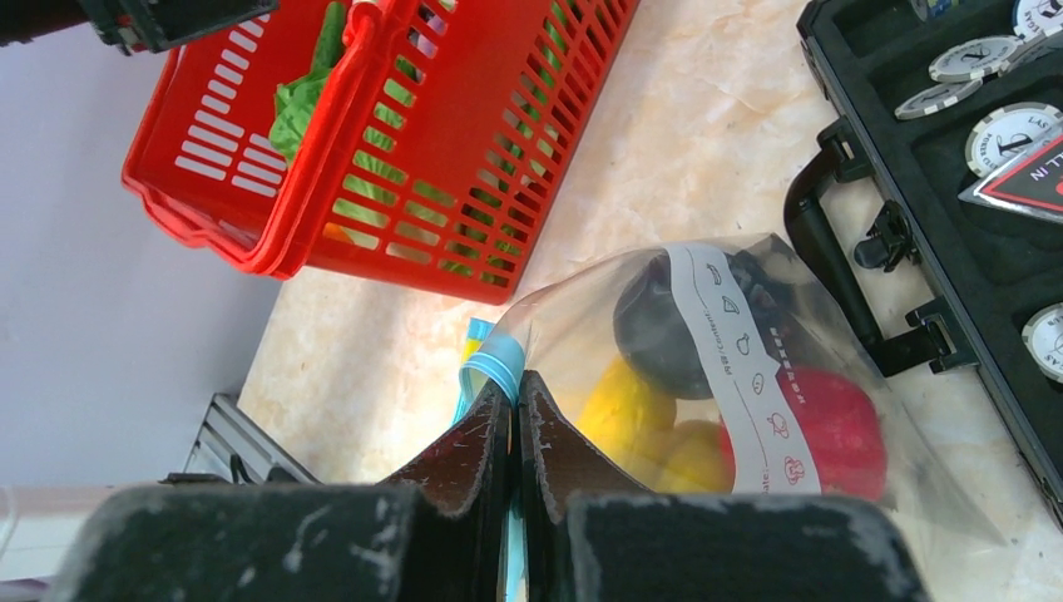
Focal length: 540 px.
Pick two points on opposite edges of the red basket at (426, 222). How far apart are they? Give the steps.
True size ~ 40.1 cm
Edges: (130, 151), (573, 151)
Size in the image = 573 - 130 = 443 px
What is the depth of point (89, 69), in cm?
57.9
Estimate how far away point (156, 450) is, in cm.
73.6
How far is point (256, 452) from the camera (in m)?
0.677
